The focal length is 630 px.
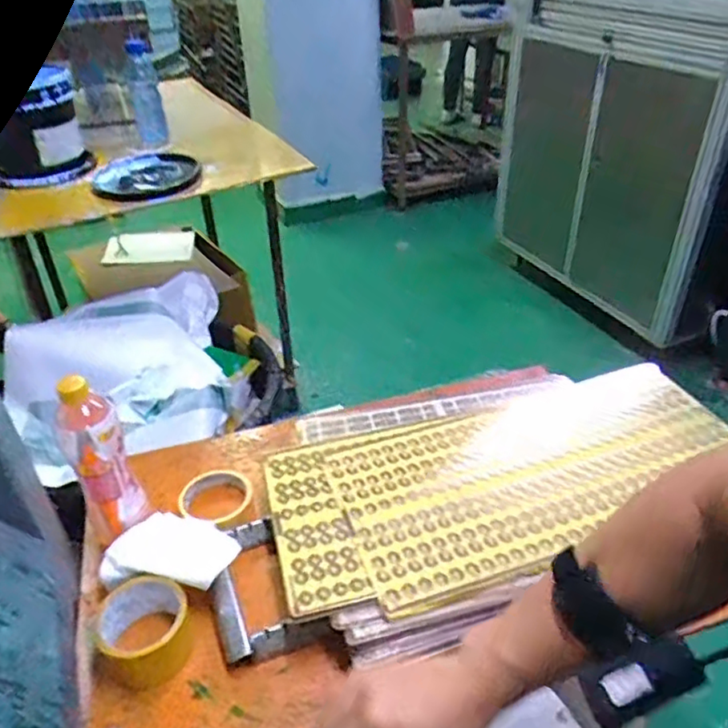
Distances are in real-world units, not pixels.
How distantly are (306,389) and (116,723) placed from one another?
58.23 inches

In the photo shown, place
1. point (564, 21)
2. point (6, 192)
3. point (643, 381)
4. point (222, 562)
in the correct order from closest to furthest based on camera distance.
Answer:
point (222, 562) → point (643, 381) → point (6, 192) → point (564, 21)

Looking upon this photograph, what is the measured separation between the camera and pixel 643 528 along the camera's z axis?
0.393 m

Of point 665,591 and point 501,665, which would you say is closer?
point 665,591

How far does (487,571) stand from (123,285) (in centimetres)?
195.9

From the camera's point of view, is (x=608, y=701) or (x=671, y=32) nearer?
(x=608, y=701)

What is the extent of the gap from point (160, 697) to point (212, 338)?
0.780 m

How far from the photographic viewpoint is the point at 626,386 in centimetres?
88.6

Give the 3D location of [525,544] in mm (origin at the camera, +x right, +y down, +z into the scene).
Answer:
(178, 199, 694)

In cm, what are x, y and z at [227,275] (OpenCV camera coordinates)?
(-47.7, -30.9, 220.1)

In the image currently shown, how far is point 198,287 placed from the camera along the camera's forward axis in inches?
53.27

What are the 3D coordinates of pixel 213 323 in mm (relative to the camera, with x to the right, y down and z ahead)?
(-317, -85, 1331)

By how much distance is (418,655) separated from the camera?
2.000 ft

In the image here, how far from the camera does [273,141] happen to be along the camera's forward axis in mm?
1510

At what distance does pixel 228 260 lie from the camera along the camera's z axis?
2249 millimetres

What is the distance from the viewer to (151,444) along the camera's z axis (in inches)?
36.94

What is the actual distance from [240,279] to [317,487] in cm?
161.6

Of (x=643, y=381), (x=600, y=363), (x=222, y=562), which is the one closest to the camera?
(x=222, y=562)

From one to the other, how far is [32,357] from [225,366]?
339 mm

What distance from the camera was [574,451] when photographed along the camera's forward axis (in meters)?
0.812

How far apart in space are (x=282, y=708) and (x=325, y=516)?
0.200 meters

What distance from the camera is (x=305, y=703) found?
0.616 meters
